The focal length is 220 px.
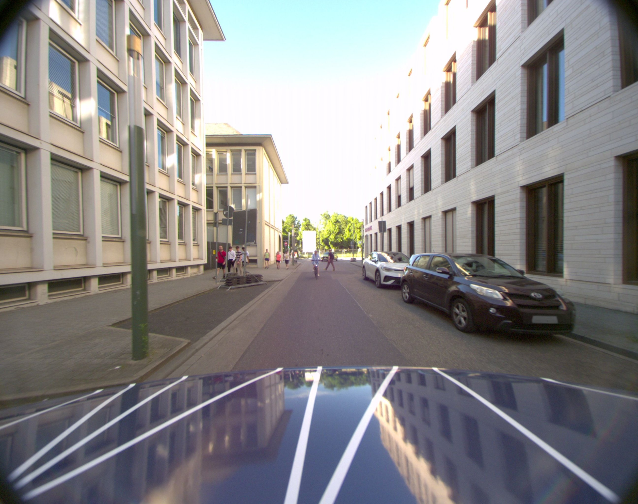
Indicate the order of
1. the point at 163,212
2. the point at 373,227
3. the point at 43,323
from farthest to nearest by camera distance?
the point at 373,227 → the point at 163,212 → the point at 43,323

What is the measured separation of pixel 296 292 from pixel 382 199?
18341 mm

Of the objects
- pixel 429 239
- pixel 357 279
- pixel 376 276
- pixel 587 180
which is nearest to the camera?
pixel 587 180

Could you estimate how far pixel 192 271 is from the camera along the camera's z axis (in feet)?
40.8

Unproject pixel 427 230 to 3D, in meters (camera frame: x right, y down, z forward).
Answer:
(6.98, -1.58, 14.58)

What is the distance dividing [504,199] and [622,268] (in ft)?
12.7

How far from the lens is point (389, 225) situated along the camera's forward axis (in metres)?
21.3

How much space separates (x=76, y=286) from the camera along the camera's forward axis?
662 cm

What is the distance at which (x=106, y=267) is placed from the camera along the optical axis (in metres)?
7.50

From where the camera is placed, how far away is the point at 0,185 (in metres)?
5.30

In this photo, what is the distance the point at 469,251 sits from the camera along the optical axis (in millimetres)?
10266

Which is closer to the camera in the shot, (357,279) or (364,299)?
(364,299)

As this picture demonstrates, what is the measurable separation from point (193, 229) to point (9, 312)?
27.8 ft

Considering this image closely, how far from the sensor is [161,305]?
666cm

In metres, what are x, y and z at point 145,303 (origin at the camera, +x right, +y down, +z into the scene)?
(-5.36, 1.48, 6.85)

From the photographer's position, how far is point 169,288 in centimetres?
927

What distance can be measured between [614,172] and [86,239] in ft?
46.2

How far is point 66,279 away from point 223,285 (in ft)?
16.8

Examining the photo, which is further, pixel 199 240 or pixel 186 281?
pixel 199 240

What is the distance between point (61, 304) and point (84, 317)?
1.58 metres

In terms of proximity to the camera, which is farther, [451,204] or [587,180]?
[451,204]

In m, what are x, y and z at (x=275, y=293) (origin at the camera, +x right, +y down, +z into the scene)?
(-1.87, 1.65, 9.35)

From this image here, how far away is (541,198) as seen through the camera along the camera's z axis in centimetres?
753
